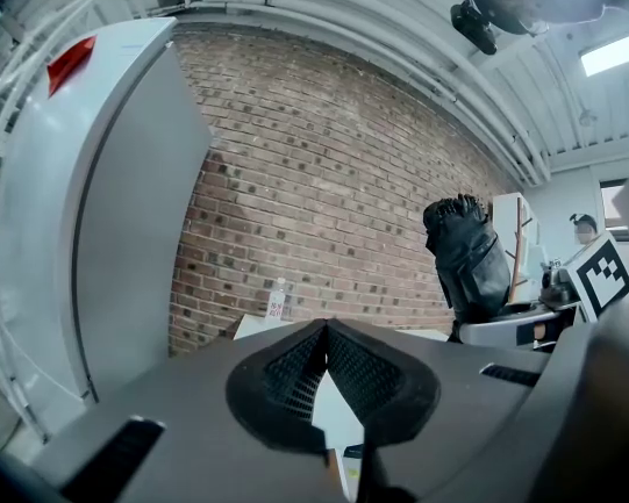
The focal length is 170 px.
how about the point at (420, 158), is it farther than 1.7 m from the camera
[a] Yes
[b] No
[b]
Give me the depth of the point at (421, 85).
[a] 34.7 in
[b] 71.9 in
[a]
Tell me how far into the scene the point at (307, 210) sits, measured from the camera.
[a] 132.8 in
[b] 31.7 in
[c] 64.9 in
[b]
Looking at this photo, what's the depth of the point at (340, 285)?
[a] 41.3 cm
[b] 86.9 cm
[b]
